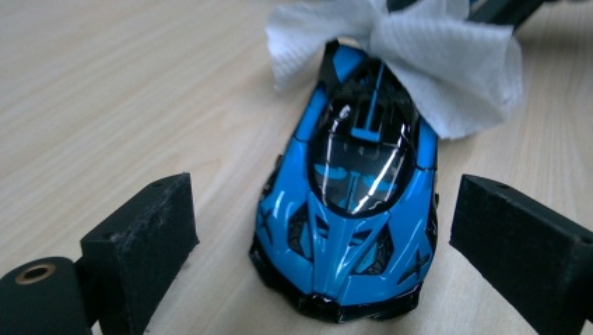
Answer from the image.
**Ignore everything else; how wide is the blue toy car at (343, 250) (m)? Roughly is fine. Digits only.**
0.07

**Estimate how far from the lens the blue toy car at (343, 250) is. (in m) Roughly is fine. Digits only.**
0.11

